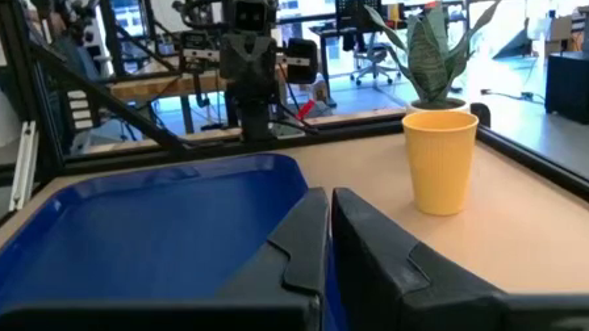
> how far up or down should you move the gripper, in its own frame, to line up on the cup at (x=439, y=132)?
Down: 4.0 inches
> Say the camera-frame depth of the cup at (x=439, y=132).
Approximately 18.3 inches
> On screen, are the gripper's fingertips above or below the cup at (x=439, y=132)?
Below
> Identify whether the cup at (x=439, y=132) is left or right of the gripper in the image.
Right
